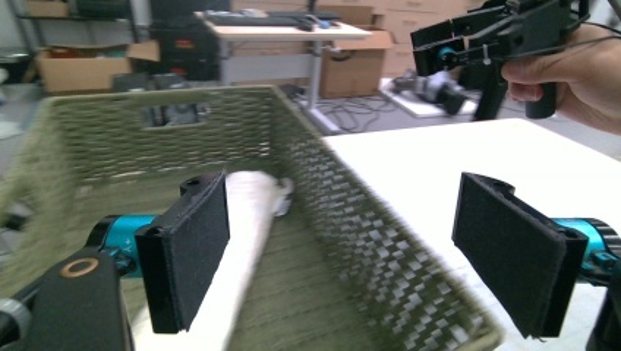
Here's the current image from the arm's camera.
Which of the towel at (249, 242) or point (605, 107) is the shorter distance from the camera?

The nearer one is point (605, 107).

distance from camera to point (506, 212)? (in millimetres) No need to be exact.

78mm or so.

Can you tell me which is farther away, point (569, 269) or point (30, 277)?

That would be point (30, 277).

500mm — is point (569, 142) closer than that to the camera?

no

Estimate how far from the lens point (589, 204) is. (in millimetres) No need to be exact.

About 478mm from the camera.

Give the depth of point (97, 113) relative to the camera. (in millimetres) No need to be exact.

Looks like 368mm.

